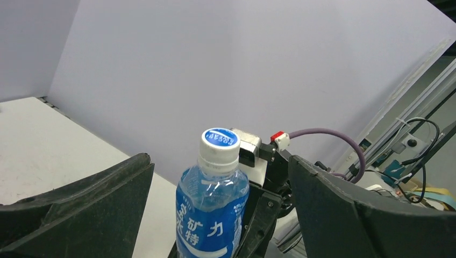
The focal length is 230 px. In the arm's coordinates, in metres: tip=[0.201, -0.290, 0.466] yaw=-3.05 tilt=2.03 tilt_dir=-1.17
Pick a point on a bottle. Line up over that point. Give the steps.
Bottle: at (213, 186)
Going straight down, the gripper lands: below the image
Gap right in the image ≈ 0.012 m
Gap up in the image ≈ 0.013 m
Image right, in the arm's axes = (cos(yaw), sin(yaw)) = (cos(-3.05), sin(-3.05)) = (-0.996, -0.091)
Image up, in the arm's axes = (-sin(yaw), cos(yaw)) = (0.091, -0.996)
Move = gap right · image right + gap up · image up = 0.012 · (-0.996, -0.091) + 0.013 · (0.091, -0.996) = (-0.011, -0.014) m
New position = tip + move = (0.201, -0.290) + (-0.011, -0.014) = (0.190, -0.304) m
Distance to move = √((-0.011)² + (-0.014)²) = 0.018 m
Lined up before moving (within 0.02 m)? 0.018 < 0.02, so yes
